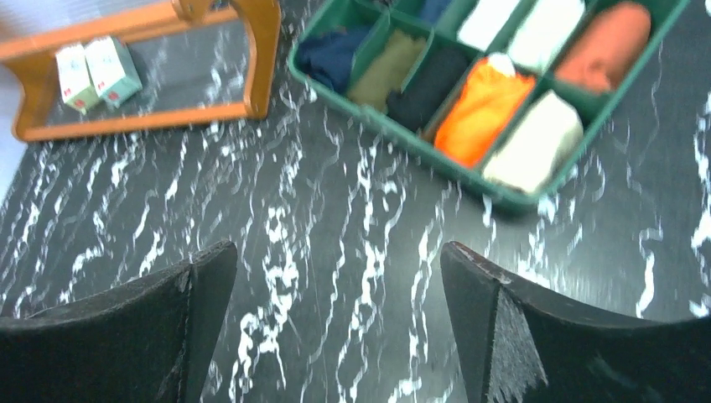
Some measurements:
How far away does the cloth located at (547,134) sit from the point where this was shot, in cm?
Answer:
32.1 centimeters.
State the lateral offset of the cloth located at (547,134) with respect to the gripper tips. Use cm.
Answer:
18.0 centimeters right.
